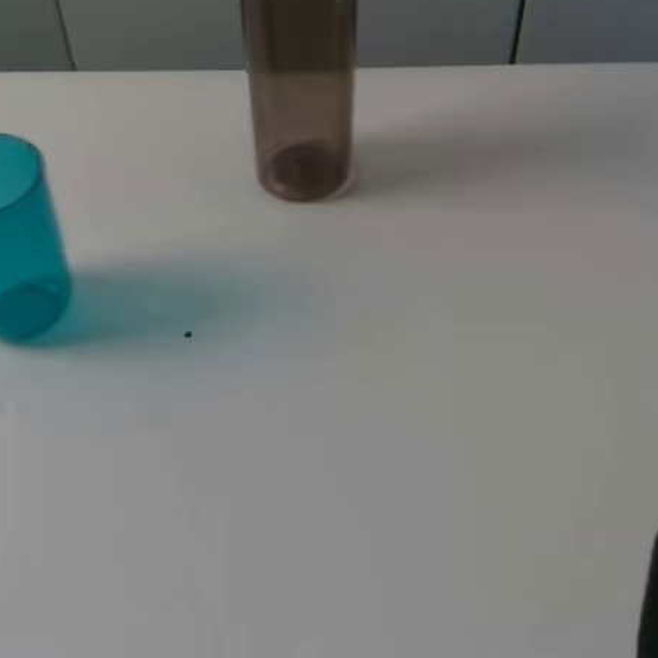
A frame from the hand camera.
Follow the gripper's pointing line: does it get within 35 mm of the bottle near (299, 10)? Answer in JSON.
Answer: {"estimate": false}
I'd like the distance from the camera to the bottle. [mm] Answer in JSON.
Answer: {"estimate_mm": 486}
